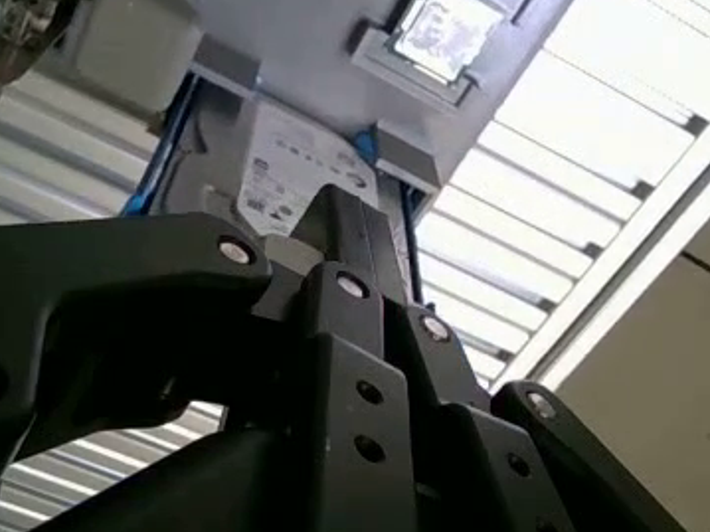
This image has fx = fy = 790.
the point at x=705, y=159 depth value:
15.3 inches
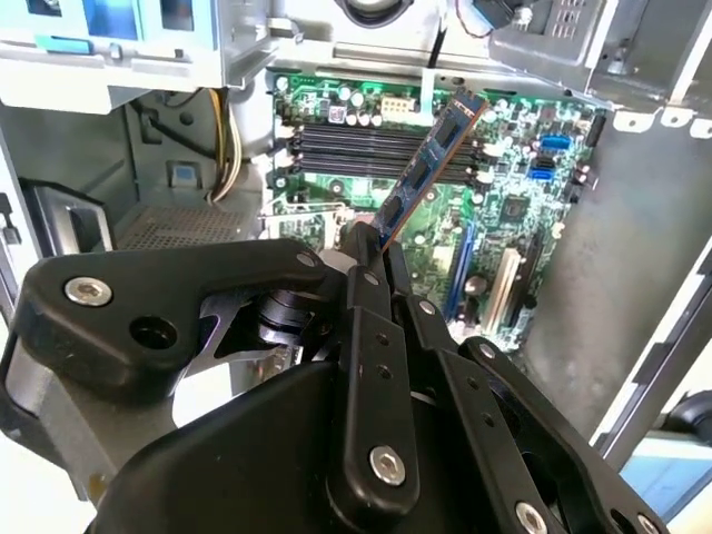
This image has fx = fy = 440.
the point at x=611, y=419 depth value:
10.8 inches
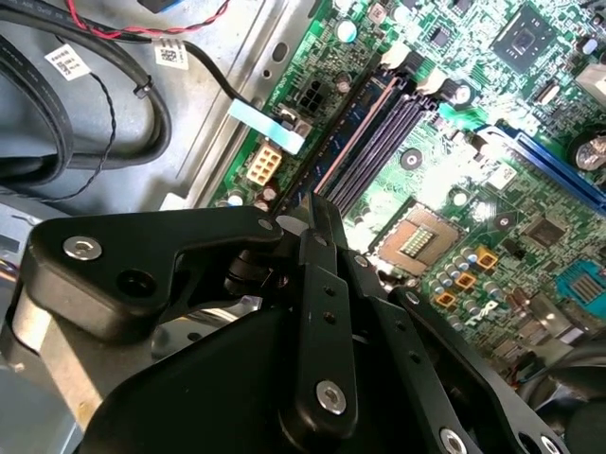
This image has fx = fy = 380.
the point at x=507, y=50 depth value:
6.8 inches
